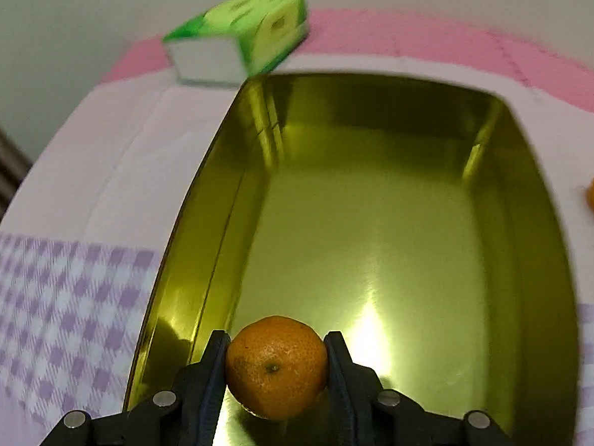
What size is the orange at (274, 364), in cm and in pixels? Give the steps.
True size ≈ 3.7 cm
Endpoints: (240, 330), (313, 403)
Size in the image = √((313 - 240)² + (403 - 330)²) = 103 px
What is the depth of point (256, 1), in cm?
23.1
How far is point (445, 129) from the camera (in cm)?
18.2
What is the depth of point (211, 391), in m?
0.085
